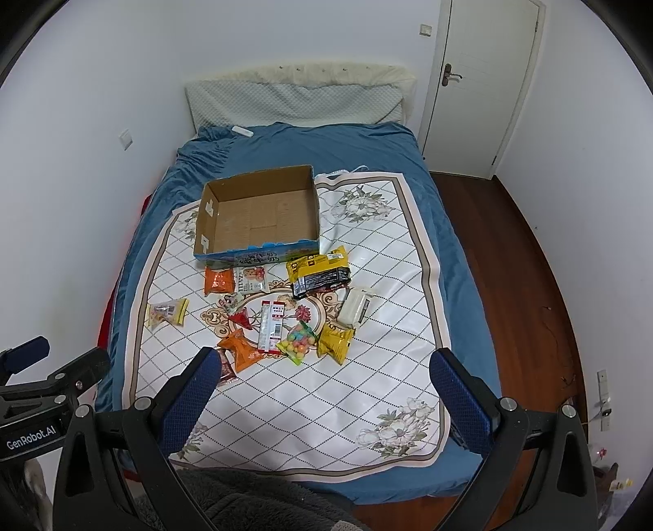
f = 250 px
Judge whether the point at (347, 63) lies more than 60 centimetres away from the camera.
Yes.

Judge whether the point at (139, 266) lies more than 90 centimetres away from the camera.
No.

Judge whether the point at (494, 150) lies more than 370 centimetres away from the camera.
No.

